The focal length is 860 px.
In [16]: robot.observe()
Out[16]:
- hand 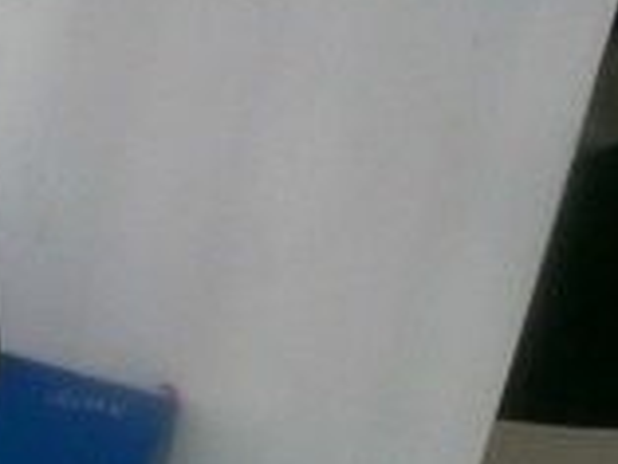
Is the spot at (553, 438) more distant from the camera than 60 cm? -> yes
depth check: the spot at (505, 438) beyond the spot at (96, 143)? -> yes
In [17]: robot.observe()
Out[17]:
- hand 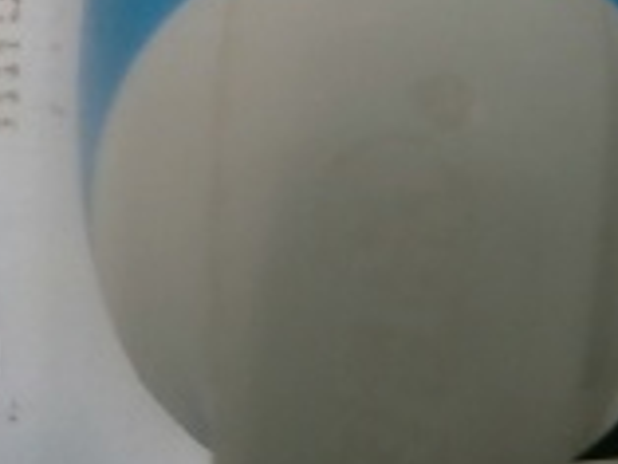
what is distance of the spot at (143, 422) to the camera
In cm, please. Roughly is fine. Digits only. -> 40
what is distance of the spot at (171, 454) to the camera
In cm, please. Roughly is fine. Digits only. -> 40
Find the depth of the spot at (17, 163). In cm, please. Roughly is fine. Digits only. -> 37
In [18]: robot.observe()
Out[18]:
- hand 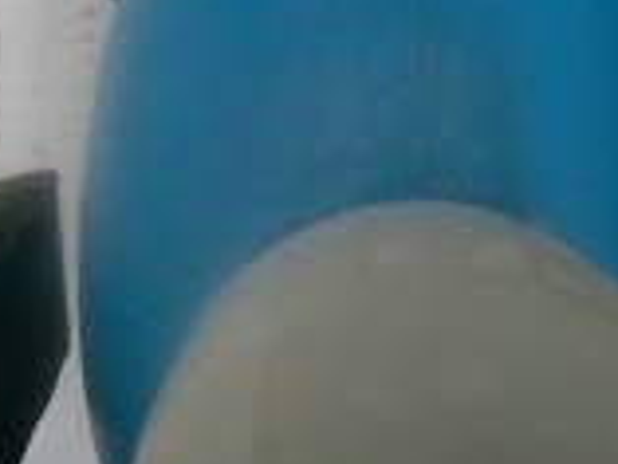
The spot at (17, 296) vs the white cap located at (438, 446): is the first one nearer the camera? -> no
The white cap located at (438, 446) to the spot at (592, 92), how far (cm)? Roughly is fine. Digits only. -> 4
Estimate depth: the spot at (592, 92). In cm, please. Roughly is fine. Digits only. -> 8
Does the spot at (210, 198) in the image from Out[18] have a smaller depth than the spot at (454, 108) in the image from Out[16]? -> yes
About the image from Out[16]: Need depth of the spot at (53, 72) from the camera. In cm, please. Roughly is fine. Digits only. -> 38
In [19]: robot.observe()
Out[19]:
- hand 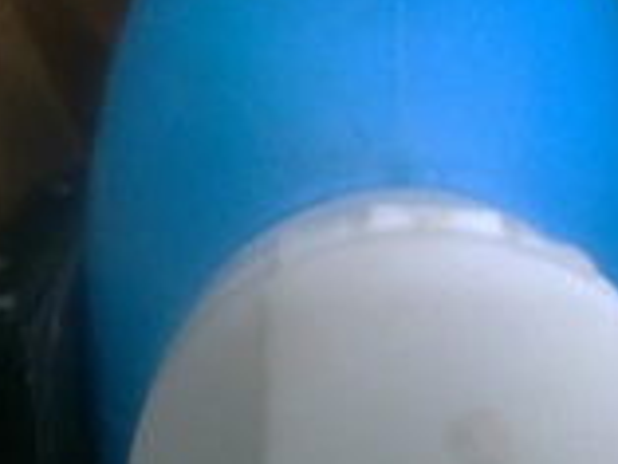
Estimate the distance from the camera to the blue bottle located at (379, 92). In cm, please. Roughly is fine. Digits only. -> 7
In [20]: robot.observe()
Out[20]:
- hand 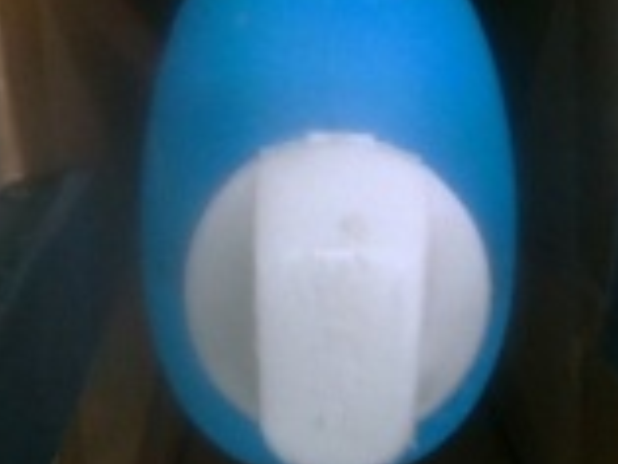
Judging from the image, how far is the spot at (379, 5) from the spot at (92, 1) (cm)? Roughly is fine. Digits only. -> 9
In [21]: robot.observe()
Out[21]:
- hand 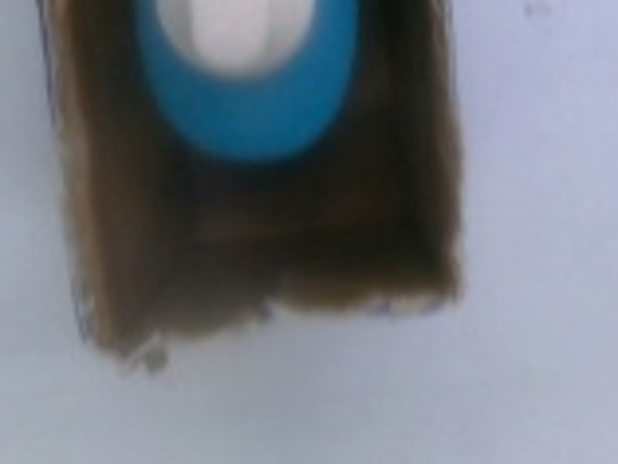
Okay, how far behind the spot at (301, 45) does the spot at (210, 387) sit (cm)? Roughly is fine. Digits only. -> 21
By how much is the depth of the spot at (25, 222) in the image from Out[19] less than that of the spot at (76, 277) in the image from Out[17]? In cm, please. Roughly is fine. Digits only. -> 30
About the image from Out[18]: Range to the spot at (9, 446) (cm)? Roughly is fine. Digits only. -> 9
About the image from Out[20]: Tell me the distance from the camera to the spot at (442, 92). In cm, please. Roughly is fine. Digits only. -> 10
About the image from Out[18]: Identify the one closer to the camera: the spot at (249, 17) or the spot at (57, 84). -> spot at (249, 17)
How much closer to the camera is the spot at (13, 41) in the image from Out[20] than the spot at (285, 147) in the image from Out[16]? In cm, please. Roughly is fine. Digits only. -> 25
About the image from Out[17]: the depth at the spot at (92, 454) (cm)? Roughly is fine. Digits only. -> 40
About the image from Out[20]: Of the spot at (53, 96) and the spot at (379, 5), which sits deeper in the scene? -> spot at (53, 96)
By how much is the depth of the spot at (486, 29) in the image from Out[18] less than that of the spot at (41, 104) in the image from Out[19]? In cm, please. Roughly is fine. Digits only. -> 2
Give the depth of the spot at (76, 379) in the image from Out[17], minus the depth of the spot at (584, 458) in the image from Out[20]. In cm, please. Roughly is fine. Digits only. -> 24
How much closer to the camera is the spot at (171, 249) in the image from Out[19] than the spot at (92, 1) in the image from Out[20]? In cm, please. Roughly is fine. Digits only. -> 10
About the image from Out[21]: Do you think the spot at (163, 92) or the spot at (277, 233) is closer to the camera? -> spot at (163, 92)
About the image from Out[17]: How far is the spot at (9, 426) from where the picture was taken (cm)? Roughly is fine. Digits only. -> 40
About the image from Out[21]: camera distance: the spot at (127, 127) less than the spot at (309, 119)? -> no
